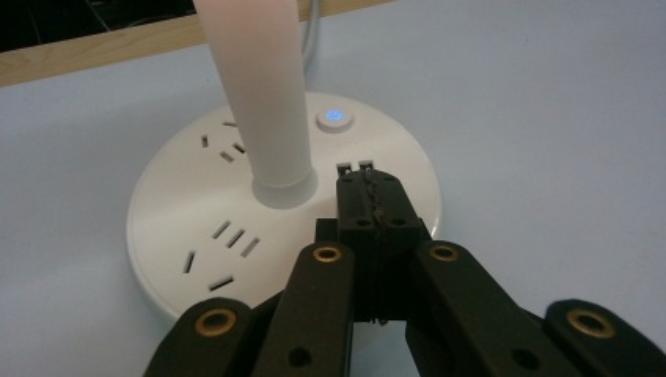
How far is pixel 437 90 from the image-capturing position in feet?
0.680

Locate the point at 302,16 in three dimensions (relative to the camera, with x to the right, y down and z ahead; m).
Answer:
(-0.024, -0.137, 0.270)

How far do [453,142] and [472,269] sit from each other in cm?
12.5

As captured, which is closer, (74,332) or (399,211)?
(399,211)

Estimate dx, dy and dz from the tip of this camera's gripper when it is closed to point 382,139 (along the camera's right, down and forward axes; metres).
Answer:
(0.011, -0.028, 0.028)

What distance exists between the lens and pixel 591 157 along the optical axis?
172 mm

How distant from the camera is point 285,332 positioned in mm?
53

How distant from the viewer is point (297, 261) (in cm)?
7.1

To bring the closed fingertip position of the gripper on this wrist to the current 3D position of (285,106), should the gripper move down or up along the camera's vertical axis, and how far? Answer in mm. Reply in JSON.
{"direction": "up", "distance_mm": 30}

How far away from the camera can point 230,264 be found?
4.23 inches

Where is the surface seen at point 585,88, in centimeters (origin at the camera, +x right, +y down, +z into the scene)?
(15.4, -6.1, 20.6)

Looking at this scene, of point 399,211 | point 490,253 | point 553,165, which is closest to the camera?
point 399,211

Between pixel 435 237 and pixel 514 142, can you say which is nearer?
pixel 435 237

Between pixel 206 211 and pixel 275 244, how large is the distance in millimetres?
30

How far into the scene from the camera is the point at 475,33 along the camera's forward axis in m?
0.247

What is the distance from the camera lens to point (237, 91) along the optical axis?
3.43 inches

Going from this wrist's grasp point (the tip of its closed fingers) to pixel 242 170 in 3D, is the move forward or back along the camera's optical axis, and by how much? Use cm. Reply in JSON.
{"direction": "forward", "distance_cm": 1.8}

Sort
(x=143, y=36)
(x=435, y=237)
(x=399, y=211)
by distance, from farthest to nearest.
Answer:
(x=143, y=36) > (x=435, y=237) > (x=399, y=211)

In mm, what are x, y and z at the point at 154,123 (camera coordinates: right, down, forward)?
(-102, -37, 194)

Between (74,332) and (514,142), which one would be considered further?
(514,142)

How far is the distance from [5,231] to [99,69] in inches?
4.93

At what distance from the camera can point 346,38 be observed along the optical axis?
0.809ft

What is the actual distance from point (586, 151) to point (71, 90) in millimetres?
302

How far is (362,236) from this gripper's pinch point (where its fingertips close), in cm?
3.7

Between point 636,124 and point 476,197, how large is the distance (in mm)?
111

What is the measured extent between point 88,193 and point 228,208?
9.2 centimetres

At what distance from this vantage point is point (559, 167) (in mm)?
168
